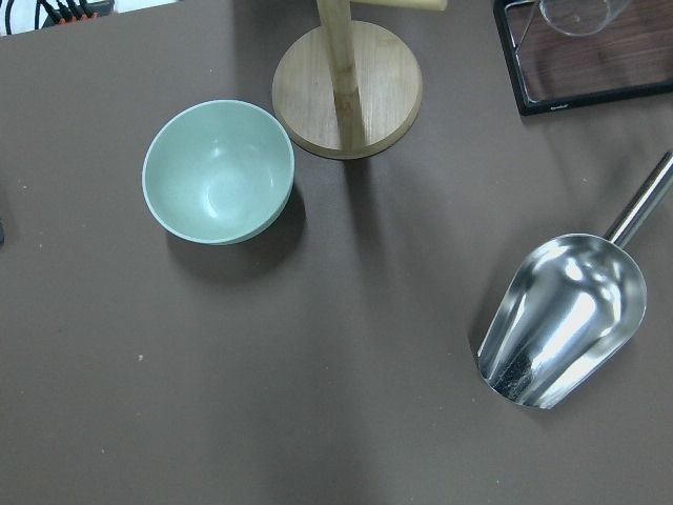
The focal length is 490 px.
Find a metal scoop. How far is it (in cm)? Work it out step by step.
Position in the image: (564, 321)
Edge pixels: (553, 239), (637, 330)
Span in pixels = sqrt((637 - 553)**2 + (330 - 239)**2) = 124 px
Physical span ~ 9.3 cm
Depth = focal length * physical span / span in pixels = 490 * 9.3 / 124 = 36.8 cm
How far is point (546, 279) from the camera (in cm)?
40.3
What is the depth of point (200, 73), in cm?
51.2
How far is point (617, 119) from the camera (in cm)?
46.0
